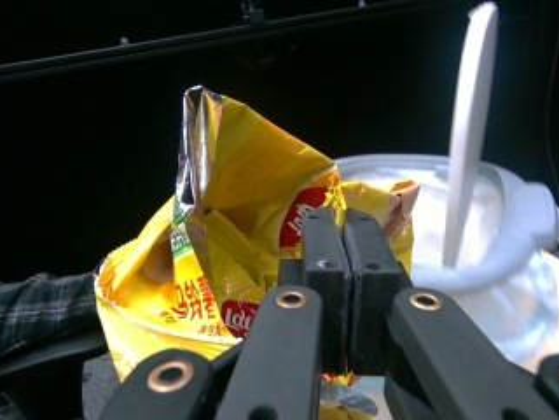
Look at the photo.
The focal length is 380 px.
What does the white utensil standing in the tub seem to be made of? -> It seems to be made of plastic.
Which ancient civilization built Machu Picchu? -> Machu Picchu was built by the Inca.
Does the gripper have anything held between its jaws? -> No, the jaws look closed with nothing clearly held between them, though they are in front of a yellow package.
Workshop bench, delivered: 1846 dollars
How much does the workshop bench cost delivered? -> 1846 dollars
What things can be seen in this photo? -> Yellow packaging, a tub, a white utensil, plaid fabric and a black gripper
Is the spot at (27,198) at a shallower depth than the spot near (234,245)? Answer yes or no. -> No.
